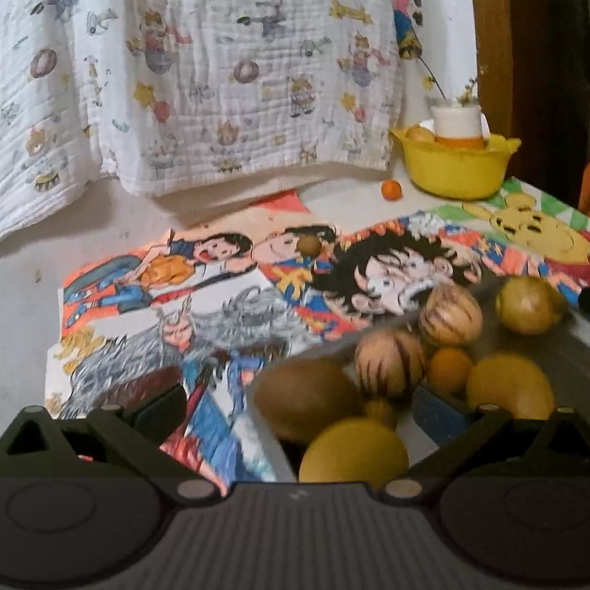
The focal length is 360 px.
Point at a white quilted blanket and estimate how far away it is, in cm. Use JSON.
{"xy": [164, 81], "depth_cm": 34.2}
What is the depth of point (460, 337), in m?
0.255
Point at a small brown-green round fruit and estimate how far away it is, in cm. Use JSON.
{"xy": [528, 306], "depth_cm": 25.1}
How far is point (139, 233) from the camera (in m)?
0.472
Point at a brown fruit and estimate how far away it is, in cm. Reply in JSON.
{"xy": [300, 396], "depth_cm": 20.7}
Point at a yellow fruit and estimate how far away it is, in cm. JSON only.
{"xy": [358, 448], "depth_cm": 16.6}
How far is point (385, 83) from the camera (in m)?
0.489
